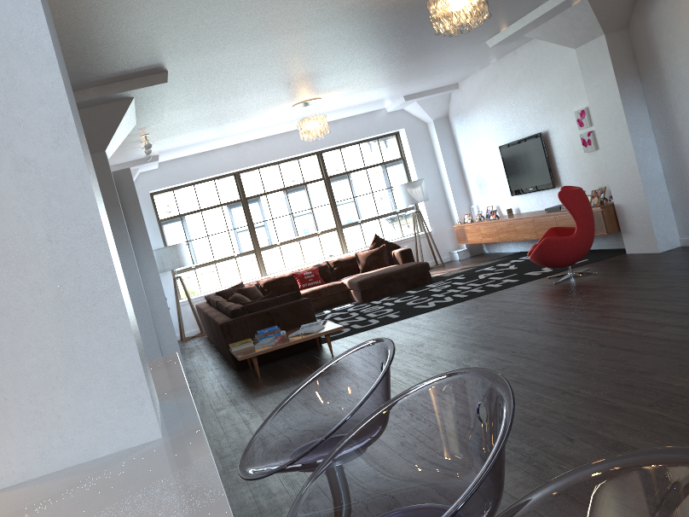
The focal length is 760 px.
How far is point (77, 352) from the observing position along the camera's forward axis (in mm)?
2207

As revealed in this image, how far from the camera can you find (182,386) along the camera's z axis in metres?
3.07

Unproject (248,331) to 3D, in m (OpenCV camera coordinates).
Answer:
(-1.05, 0.80, 8.23)

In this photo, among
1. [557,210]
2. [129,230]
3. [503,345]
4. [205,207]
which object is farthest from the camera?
[205,207]

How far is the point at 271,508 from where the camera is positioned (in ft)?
12.8

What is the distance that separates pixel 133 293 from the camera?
7252 mm

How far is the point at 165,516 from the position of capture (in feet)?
5.14

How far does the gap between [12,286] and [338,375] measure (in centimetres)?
99

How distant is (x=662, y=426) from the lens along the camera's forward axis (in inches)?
145

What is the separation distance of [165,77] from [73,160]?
4710mm

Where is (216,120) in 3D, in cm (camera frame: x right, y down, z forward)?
(-171, -184, 1000)

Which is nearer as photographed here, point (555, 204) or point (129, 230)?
point (129, 230)

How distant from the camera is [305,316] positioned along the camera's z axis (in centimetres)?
840

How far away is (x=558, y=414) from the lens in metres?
4.22

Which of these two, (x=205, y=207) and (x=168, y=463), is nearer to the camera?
(x=168, y=463)

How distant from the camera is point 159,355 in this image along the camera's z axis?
7311 mm

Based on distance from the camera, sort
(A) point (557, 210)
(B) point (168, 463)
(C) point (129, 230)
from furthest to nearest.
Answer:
(A) point (557, 210) > (C) point (129, 230) > (B) point (168, 463)

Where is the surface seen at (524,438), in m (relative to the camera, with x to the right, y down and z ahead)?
(0.93, 0.93, 3.97)

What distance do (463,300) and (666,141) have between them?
2857 mm

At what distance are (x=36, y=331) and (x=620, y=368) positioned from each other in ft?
12.1

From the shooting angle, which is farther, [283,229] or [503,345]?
[283,229]

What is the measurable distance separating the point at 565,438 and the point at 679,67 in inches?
223

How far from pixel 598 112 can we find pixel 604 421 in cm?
598
